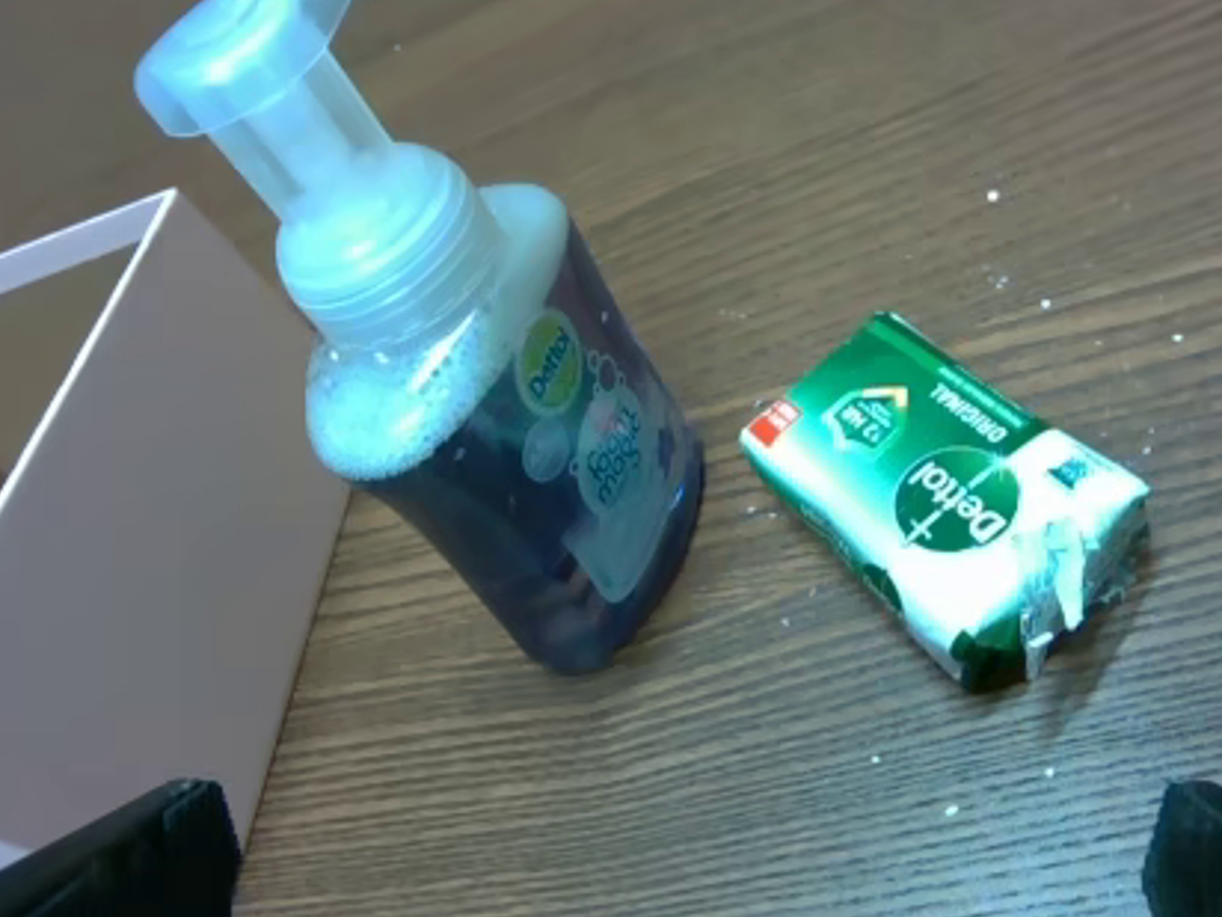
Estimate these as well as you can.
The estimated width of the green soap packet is 54 millimeters.
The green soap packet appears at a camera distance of 209 millimeters.
